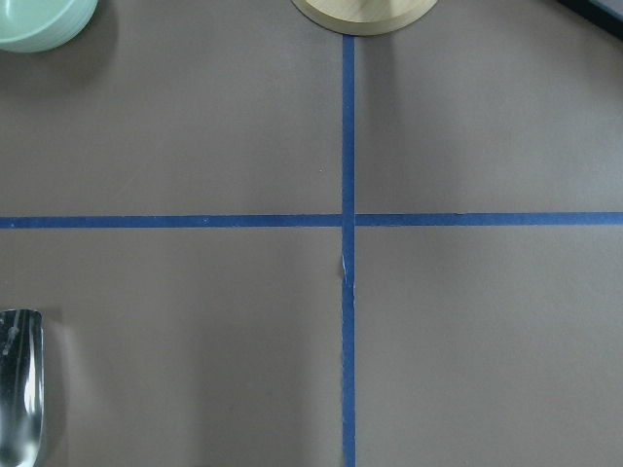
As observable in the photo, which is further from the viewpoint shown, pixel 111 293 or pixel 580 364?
pixel 111 293

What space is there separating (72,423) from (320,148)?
0.303 m

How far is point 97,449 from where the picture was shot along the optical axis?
1.188ft

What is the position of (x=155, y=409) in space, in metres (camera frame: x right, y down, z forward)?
(-0.127, 0.143, 0.362)

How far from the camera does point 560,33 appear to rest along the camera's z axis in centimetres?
36.9

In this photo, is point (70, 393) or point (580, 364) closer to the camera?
point (580, 364)

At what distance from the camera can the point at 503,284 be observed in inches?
13.89

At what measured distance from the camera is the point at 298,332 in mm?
360

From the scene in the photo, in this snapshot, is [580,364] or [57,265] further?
[57,265]

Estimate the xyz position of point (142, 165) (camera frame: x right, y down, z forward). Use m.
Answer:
(-0.144, -0.056, 0.383)

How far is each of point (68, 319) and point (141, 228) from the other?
9.7 centimetres

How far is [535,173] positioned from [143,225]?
12.72 inches

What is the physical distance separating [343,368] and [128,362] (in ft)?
0.572

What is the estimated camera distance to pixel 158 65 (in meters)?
0.390

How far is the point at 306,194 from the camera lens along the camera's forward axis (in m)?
0.370

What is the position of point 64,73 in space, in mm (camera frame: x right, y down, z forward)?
(-218, -140, 395)

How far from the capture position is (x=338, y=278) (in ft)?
1.188

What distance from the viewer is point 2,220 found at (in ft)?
1.269

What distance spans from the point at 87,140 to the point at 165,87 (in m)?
0.082

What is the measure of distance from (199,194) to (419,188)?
18.2 cm

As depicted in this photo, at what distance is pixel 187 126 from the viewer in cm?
38.3
